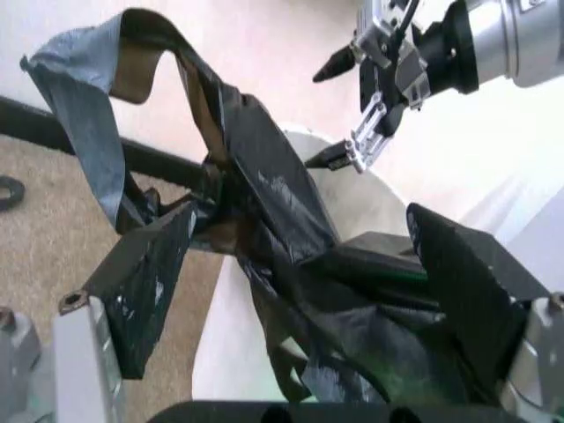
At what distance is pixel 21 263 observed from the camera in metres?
0.38

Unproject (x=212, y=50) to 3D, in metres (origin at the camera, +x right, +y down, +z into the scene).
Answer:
(-0.119, -0.215, 0.501)

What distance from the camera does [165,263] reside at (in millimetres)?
102

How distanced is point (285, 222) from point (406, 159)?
65.1cm

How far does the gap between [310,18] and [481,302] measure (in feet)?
1.67

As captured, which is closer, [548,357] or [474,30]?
[548,357]

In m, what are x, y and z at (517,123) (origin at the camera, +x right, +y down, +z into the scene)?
(0.639, -0.182, 0.767)

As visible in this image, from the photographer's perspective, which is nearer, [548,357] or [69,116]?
[548,357]

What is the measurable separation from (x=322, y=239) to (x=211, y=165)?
0.268 ft

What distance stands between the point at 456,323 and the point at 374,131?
230mm

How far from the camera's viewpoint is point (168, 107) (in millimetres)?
532

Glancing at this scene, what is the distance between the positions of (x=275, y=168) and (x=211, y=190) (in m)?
0.04

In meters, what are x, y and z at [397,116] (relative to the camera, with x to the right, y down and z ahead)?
(0.121, -0.076, 0.298)

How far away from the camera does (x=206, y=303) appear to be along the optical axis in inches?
18.93

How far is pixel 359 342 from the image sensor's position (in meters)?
0.14

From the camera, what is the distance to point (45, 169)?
1.567 ft

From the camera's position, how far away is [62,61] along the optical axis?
13.2 centimetres

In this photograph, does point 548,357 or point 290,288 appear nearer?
point 548,357

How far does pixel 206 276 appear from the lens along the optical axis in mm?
512

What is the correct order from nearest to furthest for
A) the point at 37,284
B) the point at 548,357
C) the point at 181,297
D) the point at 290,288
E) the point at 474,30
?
the point at 548,357
the point at 290,288
the point at 474,30
the point at 37,284
the point at 181,297

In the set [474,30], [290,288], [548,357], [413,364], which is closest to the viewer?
[548,357]

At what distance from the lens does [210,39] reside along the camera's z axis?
0.49 metres

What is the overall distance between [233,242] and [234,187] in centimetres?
3.1
